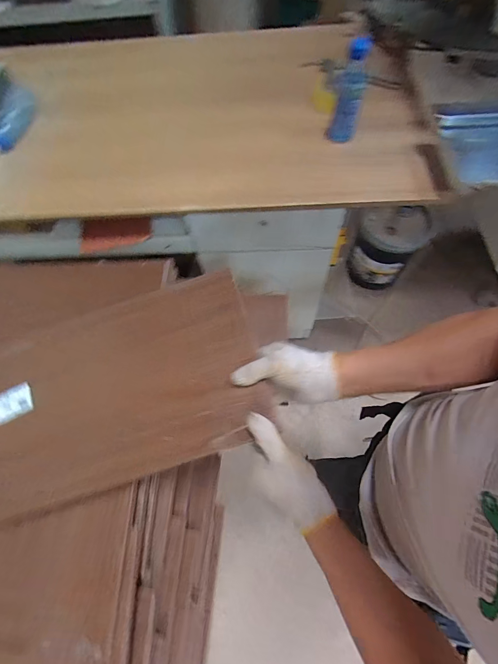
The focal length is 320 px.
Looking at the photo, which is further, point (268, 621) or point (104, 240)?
point (268, 621)

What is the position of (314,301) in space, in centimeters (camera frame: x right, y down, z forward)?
(31.4, -14.8, 154.3)

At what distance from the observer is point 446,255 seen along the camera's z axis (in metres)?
1.572

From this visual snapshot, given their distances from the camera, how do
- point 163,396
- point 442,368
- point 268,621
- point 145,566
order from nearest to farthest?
point 442,368
point 163,396
point 145,566
point 268,621

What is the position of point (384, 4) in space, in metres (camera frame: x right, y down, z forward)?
(0.414, -0.998, 0.977)

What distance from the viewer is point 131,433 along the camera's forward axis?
46.1 cm

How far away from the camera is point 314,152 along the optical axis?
2.862ft

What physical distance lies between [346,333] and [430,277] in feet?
1.657

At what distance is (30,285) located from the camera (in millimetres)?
675

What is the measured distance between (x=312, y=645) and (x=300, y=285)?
1.323 m

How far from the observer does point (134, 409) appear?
18.68 inches

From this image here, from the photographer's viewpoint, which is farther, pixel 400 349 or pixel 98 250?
pixel 98 250

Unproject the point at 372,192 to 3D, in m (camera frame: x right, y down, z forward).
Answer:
(0.289, -0.325, 0.751)

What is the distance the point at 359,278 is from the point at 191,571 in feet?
4.515

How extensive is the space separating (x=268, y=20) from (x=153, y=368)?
106.27 inches

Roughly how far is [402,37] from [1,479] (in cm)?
132.1

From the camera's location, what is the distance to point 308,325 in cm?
157.4

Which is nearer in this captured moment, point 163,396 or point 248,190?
point 163,396

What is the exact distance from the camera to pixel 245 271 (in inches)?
40.99

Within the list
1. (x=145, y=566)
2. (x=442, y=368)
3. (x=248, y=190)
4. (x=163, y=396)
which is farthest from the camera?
(x=248, y=190)

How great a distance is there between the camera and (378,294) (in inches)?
63.69

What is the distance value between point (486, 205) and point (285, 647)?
195.9 centimetres

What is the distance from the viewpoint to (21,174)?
2.981 ft
